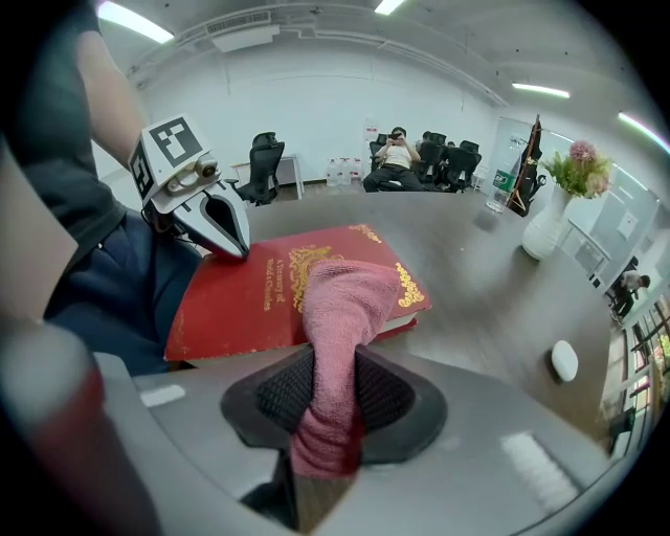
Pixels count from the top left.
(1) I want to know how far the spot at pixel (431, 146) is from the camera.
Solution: 76 inches
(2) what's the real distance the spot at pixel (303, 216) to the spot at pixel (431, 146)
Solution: 115 inches
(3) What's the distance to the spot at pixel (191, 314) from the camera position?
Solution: 5 inches
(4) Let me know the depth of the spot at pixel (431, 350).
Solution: 6 inches
